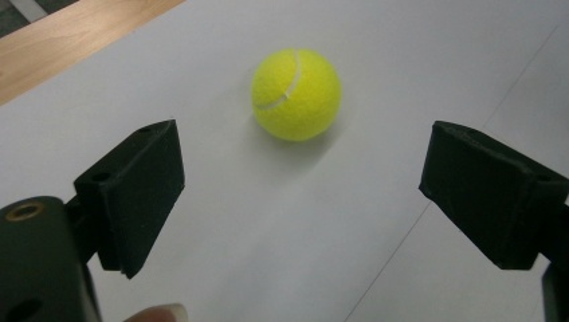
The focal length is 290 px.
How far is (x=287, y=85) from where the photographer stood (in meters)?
0.18

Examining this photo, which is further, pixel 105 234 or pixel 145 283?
pixel 145 283

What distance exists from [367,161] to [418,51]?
142 millimetres

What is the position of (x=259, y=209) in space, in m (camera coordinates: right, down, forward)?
(-0.017, 0.035, 0.208)

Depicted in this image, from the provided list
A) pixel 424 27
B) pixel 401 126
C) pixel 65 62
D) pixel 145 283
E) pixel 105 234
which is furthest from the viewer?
pixel 424 27

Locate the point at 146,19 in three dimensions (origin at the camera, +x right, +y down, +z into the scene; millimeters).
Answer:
(-147, -153, 312)

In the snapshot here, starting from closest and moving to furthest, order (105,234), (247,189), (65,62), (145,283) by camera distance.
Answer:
(105,234), (145,283), (247,189), (65,62)

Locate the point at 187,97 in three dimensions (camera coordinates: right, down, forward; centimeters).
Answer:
(-8.1, -5.3, 24.4)

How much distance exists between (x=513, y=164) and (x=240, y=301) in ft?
0.54

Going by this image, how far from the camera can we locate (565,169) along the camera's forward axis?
0.24m

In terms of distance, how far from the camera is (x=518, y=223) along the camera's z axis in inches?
2.66

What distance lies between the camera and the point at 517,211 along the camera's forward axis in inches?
2.65

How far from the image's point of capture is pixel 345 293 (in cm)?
18.9

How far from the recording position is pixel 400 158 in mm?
235

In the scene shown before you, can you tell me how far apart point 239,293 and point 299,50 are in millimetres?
164

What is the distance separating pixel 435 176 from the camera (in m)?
0.09

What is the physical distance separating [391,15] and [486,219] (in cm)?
29.7

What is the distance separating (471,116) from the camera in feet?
0.85

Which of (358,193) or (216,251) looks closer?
(216,251)

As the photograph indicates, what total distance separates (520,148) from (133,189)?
0.990ft

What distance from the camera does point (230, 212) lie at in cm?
20.5

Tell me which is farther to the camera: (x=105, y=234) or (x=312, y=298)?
(x=312, y=298)

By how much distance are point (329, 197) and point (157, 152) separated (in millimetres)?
153
